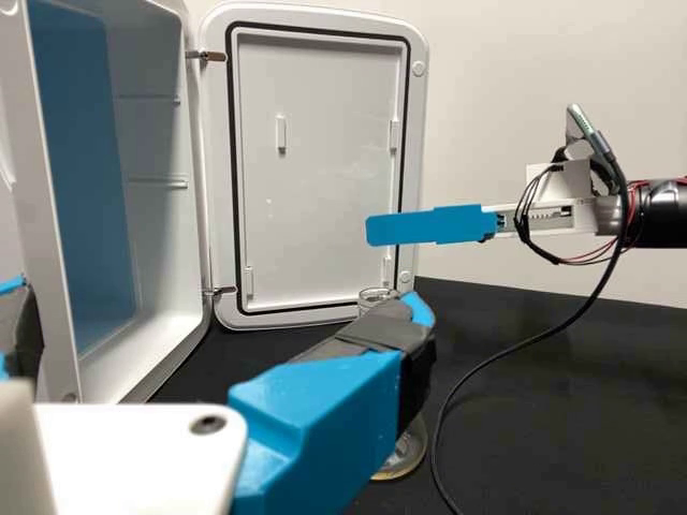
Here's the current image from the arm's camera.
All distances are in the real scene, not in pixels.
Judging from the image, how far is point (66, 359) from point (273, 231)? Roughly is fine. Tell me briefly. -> Straight-line distance, point (66, 359) to point (273, 231): 28 cm.
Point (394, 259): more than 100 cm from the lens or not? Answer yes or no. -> no
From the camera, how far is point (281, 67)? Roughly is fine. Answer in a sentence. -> The camera sees point (281, 67) at a depth of 52 cm.
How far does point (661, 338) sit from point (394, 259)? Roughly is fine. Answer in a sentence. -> Between point (394, 259) and point (661, 338), the distance is 33 cm.
